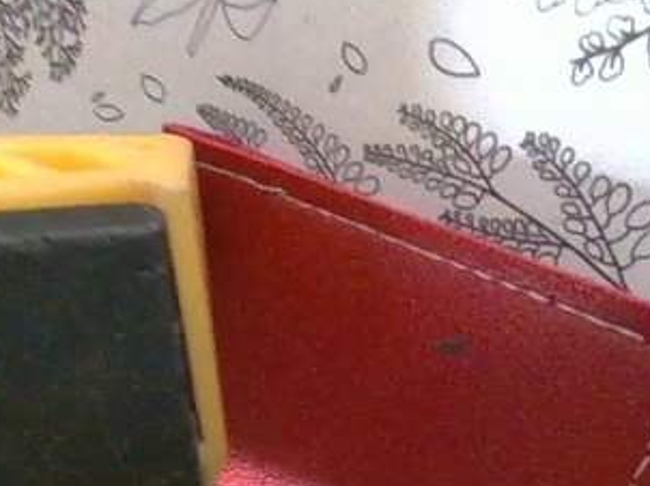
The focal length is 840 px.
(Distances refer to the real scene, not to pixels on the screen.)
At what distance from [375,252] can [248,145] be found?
0.110ft

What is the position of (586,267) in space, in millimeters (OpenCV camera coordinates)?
(28, 3, 96)

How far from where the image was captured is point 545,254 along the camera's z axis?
98 millimetres

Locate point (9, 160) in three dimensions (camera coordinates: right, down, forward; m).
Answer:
(-0.029, -0.008, 0.075)

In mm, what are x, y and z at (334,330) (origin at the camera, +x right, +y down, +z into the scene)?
(1, 10, 95)

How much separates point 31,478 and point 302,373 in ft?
0.136

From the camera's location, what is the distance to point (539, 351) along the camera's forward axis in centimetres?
8.3

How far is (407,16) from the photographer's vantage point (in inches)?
4.15

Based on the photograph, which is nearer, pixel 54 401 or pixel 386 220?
pixel 54 401

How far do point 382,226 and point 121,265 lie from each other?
0.040m

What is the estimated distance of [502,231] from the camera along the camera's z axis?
3.96 inches

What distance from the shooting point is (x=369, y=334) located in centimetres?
9.2

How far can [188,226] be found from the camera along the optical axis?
71mm

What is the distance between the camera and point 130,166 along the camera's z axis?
0.080 metres

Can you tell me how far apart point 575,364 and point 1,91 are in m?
0.112

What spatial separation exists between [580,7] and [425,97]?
1.9 centimetres

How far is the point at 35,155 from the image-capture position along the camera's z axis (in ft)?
0.266

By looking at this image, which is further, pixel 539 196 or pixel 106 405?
pixel 539 196

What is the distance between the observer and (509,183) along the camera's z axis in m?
0.100

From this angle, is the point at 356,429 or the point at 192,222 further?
the point at 356,429

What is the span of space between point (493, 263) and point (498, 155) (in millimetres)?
18
